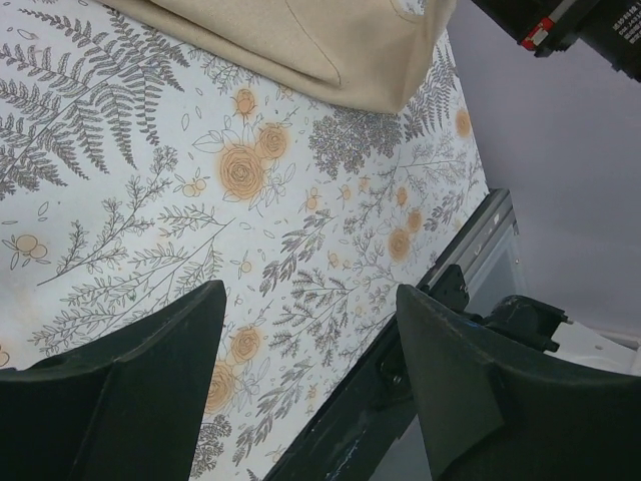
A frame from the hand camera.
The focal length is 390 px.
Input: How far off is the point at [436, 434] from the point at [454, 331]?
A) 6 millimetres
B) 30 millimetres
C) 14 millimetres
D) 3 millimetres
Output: B
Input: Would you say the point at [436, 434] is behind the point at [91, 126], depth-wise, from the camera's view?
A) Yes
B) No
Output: B
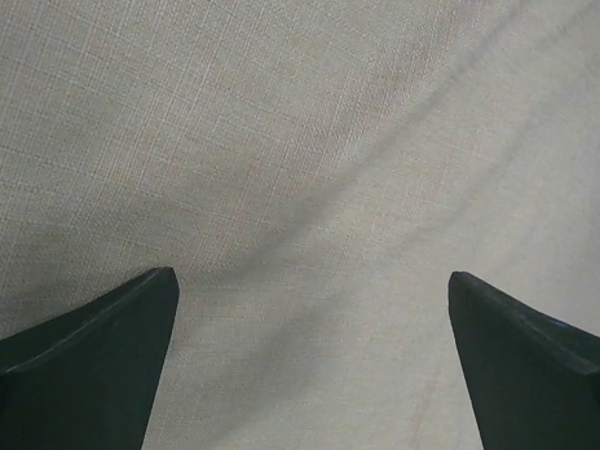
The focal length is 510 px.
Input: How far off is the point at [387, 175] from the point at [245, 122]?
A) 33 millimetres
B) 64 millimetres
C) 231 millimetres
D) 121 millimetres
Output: B
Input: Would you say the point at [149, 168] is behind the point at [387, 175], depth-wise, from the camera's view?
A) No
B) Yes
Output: A
